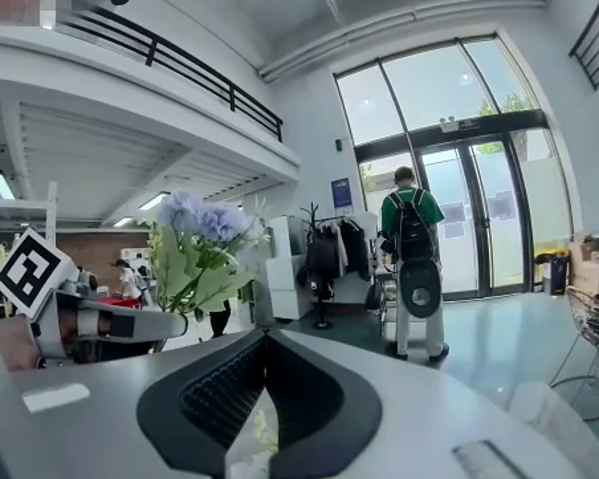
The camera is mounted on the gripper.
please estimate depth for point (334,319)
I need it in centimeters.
287
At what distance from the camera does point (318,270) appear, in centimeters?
255
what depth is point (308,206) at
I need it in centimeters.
341
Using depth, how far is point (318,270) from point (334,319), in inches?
35
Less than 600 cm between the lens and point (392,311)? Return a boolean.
true
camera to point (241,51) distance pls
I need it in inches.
110
